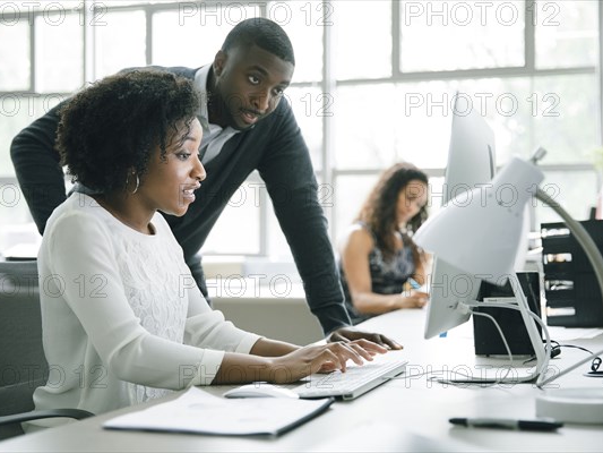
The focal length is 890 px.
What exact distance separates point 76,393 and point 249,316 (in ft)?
9.96

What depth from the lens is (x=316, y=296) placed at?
7.28ft

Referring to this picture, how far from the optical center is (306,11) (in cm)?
597

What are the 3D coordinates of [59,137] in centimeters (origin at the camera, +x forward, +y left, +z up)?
(165, 45, 17)

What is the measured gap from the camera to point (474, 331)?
5.89 feet

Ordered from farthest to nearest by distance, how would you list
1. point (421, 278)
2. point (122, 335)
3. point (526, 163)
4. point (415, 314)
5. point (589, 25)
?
point (589, 25), point (421, 278), point (415, 314), point (122, 335), point (526, 163)

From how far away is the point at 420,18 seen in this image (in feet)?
19.3

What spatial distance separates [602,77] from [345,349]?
455cm

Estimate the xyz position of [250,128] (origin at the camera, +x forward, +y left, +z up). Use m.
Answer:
(2.29, 0.13, 0.25)

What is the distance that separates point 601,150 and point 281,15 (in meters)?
2.33

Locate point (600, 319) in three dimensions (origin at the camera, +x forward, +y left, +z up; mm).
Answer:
(2266, -758, -237)

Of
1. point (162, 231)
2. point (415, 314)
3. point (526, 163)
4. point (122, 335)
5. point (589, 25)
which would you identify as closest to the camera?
point (526, 163)

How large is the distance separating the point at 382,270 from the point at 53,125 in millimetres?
2055

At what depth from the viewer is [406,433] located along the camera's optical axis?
3.30 ft

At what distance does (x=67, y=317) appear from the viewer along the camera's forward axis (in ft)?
4.87

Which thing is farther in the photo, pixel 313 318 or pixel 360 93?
pixel 360 93

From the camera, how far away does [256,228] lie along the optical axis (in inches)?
236

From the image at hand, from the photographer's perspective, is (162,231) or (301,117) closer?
(162,231)

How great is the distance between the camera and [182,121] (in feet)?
5.32

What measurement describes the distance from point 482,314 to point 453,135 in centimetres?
40

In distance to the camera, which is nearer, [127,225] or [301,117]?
[127,225]

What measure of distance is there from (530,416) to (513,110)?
15.7 feet

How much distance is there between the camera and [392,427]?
1.04 m
